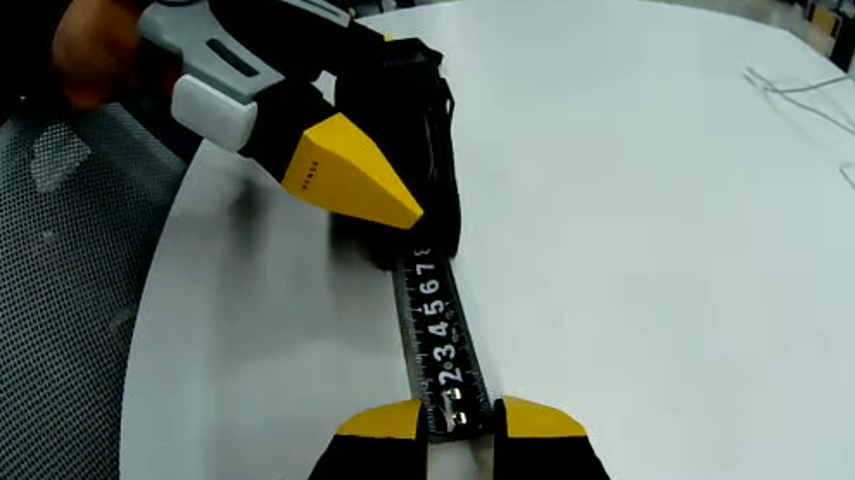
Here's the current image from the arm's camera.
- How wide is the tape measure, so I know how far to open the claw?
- roughly 2cm
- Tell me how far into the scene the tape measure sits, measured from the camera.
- That's 11cm.
